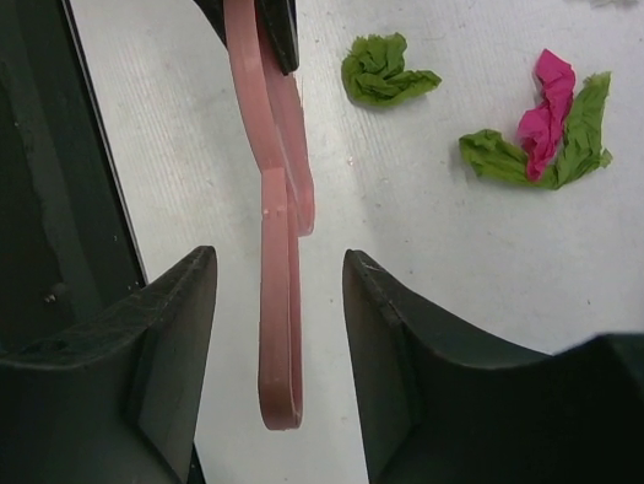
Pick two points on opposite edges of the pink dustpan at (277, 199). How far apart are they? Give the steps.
Physical size ≈ 12.0 cm
Edge pixels: (262, 27), (298, 425)
Size in pixels = √((298 - 262)² + (425 - 27)²) = 400 px
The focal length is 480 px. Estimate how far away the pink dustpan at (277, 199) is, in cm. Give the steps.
Distance = focal length × physical size / size in pixels = 480 × 12.0 / 400 = 14.4 cm
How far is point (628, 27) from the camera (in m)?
0.397
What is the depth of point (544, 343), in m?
0.402
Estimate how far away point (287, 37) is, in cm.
16.8
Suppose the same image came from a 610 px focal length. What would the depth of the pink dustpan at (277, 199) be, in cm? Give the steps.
Distance = focal length × physical size / size in pixels = 610 × 12.0 / 400 = 18.3 cm
